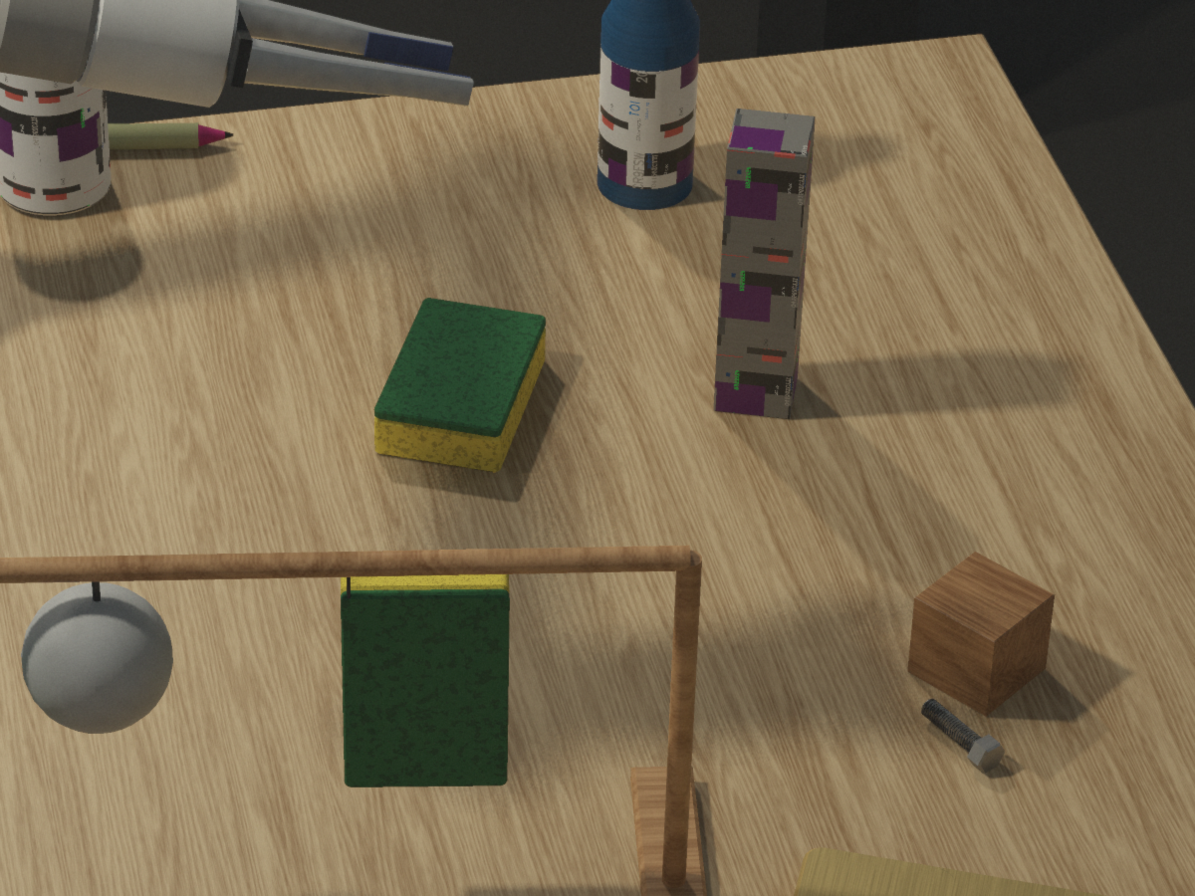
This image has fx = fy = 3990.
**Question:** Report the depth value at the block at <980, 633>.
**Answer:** 6.4 ft.

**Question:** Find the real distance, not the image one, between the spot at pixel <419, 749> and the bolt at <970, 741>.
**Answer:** 1.0 ft.

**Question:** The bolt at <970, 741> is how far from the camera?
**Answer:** 6.4 ft.

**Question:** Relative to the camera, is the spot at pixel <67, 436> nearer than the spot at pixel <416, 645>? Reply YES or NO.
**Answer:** NO.

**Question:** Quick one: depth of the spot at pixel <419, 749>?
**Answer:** 5.9 ft.

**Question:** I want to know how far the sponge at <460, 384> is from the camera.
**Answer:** 7.0 ft.

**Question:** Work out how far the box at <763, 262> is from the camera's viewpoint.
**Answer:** 6.9 ft.

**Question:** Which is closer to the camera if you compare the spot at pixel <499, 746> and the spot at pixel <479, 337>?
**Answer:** The spot at pixel <499, 746>.

